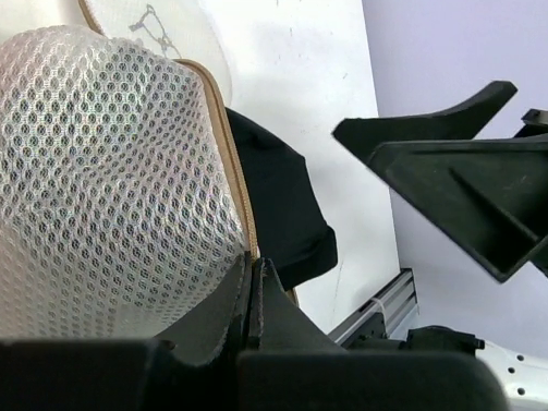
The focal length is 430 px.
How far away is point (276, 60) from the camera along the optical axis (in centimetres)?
48.5

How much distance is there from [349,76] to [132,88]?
21.15 inches

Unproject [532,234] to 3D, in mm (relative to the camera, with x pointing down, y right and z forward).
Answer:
(13, 113, 185)

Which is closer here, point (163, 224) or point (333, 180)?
point (163, 224)

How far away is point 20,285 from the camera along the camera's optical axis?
0.15 metres

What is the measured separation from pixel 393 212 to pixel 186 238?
0.69m

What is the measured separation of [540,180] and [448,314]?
25.98 inches

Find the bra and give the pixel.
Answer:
(280,206)

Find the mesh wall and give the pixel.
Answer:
(68,179)

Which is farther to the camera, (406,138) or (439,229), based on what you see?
(406,138)

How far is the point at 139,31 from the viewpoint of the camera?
32.7cm

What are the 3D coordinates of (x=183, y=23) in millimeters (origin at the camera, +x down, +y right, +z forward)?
(-156, -77, 366)

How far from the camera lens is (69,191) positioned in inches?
5.88

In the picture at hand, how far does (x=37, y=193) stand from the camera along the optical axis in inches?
5.83

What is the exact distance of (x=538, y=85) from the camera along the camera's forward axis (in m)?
0.65

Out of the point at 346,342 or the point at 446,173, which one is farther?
the point at 346,342

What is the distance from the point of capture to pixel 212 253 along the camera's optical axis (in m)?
0.15

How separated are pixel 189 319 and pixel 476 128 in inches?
10.01

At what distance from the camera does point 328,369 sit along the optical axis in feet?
0.10
